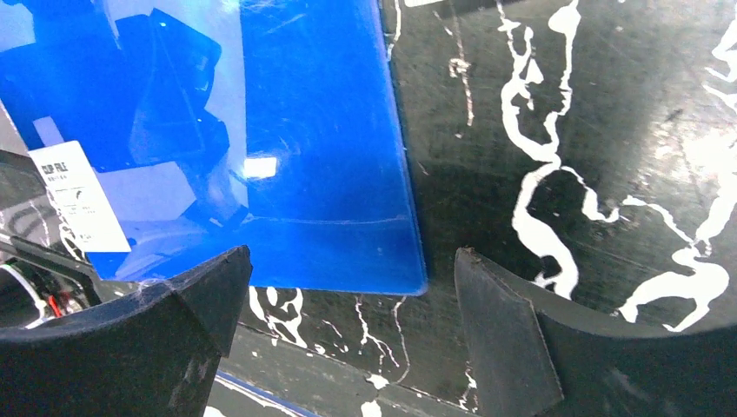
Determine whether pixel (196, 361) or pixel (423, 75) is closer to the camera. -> pixel (196, 361)
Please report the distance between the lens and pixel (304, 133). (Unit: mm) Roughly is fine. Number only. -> 158
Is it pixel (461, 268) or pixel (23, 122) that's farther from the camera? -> pixel (23, 122)
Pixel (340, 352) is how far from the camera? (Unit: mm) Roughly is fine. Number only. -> 216
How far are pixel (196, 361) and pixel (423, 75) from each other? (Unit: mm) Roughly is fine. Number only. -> 113
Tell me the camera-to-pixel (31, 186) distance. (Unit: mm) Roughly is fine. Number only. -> 187
